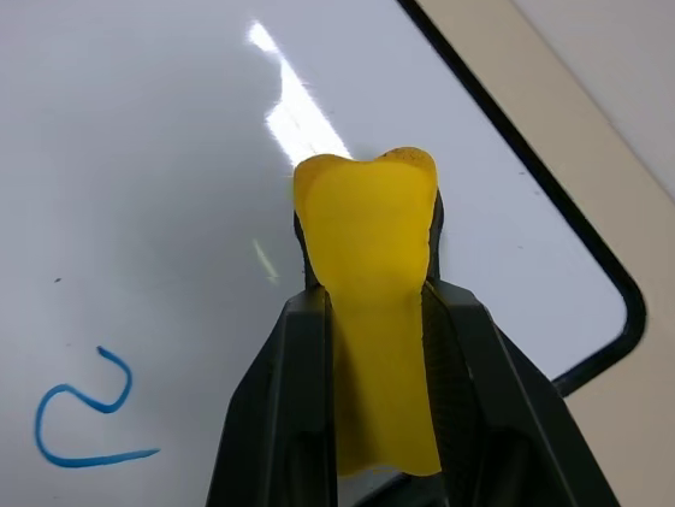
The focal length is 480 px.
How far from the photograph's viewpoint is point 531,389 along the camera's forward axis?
6.7 centimetres

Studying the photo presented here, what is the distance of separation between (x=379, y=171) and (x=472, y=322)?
1.58 inches

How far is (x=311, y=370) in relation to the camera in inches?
2.70

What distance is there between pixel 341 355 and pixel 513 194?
2.85 inches

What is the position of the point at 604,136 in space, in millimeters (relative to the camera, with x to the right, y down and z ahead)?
(82, -36, 147)

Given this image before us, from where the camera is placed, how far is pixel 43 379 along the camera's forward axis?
13.2 cm

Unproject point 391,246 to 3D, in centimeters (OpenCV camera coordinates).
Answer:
(1.1, -0.1, 9.9)

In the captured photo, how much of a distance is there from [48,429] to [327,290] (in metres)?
0.095

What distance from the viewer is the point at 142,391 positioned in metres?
0.130

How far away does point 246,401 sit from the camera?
0.068 metres

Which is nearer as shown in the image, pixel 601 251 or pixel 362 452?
pixel 362 452

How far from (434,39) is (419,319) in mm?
96

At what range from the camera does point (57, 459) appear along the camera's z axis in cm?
12.8

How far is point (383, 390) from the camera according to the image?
0.092 metres

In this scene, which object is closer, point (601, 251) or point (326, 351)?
point (326, 351)

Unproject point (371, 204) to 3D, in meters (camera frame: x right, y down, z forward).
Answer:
(0.007, -0.010, 0.100)

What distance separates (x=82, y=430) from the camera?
0.423 ft

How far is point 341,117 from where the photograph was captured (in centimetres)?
14.0

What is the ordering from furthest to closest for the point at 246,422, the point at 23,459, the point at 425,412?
the point at 23,459 → the point at 425,412 → the point at 246,422

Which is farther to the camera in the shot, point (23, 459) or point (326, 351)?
point (23, 459)

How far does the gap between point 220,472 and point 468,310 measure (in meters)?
0.045

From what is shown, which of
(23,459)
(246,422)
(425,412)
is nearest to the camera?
(246,422)
